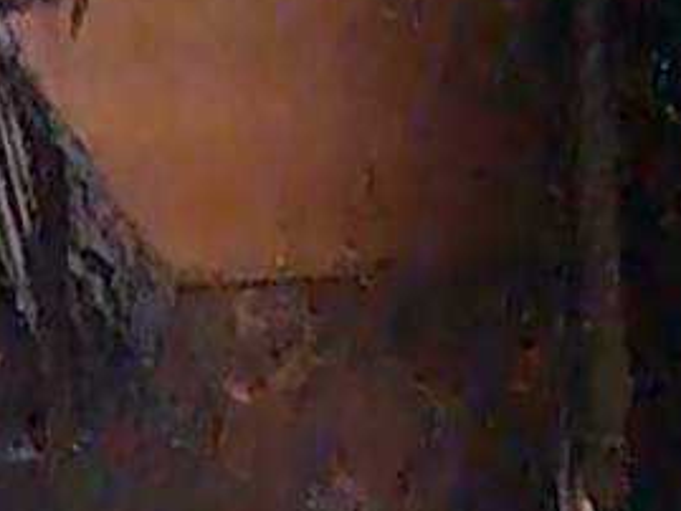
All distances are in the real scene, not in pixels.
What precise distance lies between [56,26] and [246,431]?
174mm

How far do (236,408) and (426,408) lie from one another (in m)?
0.09

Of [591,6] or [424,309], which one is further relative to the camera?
[424,309]

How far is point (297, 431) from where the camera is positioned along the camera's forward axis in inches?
26.84

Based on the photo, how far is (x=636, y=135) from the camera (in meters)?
0.51

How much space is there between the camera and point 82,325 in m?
0.64

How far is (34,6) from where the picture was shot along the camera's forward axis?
622 mm

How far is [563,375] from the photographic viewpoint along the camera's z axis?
66.5 cm

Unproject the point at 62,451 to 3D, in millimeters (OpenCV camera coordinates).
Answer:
(-105, 74, 642)

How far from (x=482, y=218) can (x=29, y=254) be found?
167 millimetres

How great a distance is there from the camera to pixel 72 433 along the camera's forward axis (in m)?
0.64

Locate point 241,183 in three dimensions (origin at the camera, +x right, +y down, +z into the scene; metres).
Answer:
(-0.040, -0.029, 0.683)

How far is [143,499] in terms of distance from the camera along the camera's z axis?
65.9 centimetres

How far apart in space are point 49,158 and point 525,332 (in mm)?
194

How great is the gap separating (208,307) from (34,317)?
0.07 meters

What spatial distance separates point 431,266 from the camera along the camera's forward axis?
2.214 feet

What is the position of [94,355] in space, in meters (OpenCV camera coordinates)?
(-0.092, 0.038, 0.639)

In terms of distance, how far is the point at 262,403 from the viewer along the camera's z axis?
66.2cm

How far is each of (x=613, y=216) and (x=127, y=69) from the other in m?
0.21
